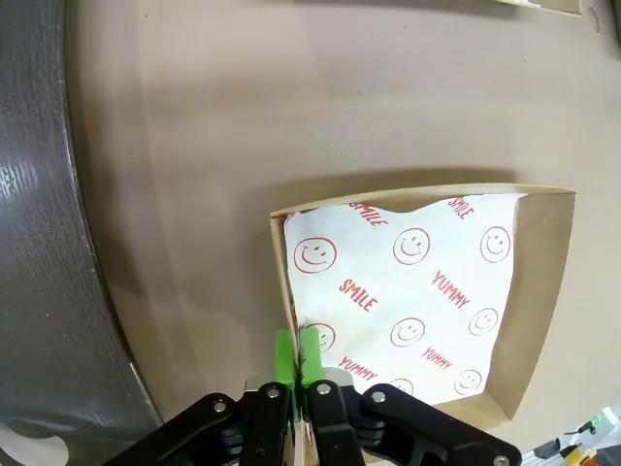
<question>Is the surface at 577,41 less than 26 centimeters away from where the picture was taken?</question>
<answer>Yes</answer>
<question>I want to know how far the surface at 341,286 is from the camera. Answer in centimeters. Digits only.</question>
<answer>15.0</answer>
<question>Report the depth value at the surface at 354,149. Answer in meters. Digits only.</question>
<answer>0.142</answer>
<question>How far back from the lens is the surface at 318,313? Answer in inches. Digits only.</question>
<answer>6.0</answer>
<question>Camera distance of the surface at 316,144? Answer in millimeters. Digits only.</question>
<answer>139</answer>
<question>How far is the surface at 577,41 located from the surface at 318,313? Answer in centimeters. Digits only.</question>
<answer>20.9</answer>
